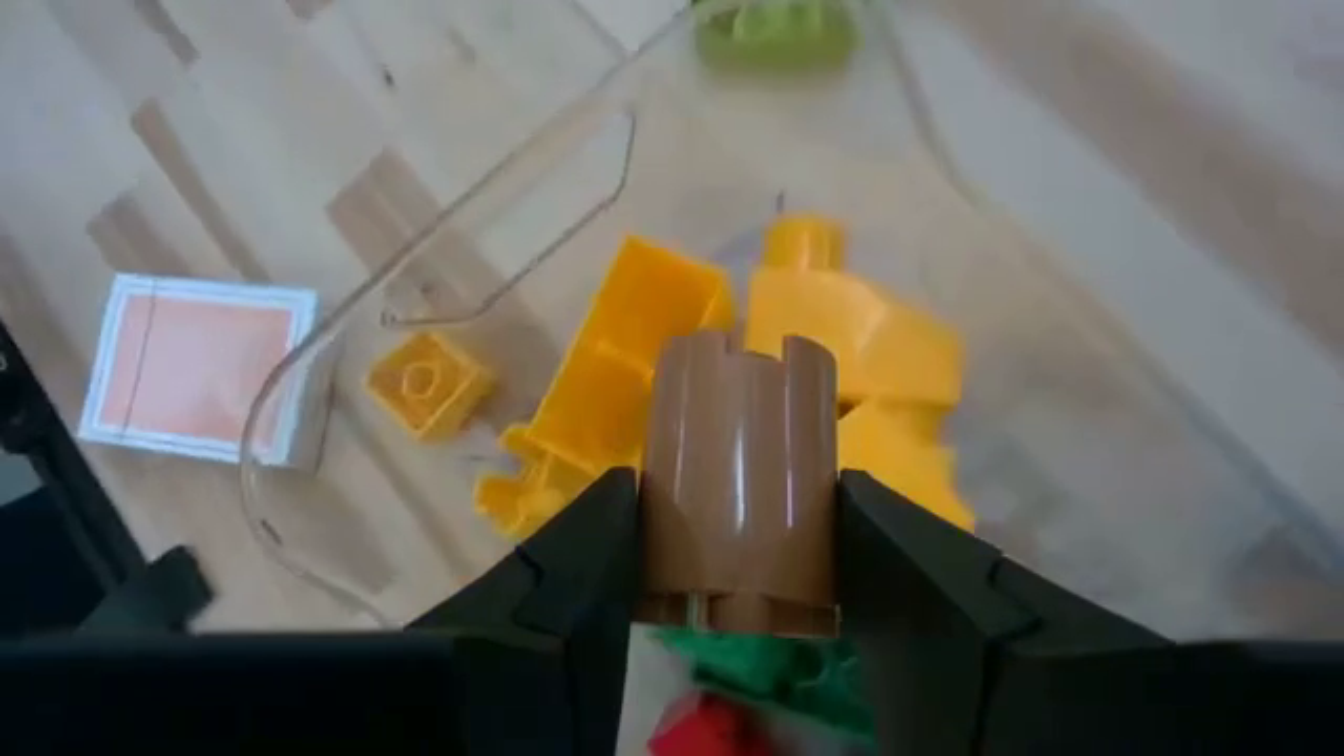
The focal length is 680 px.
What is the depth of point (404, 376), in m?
0.239
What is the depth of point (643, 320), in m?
0.189
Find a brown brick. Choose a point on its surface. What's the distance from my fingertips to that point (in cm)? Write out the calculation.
Where the fingertips would meet: at (736, 495), depth ≈ 10.9 cm
Brown brick: at (740, 473), depth ≈ 9.6 cm
Forward = object depth - fingertip depth = 9.6 - 10.9 = -1.3 cm
Right of the fingertips ≈ -0.1 cm
Down from the fingertips ≈ -0.5 cm
Straight-line distance = sqrt(forward^2 + right^2 + down^2) = sqrt((-1.3)^2 + (-0.1)^2 + (-0.5)^2) = 1.4 cm
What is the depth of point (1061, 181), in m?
0.231
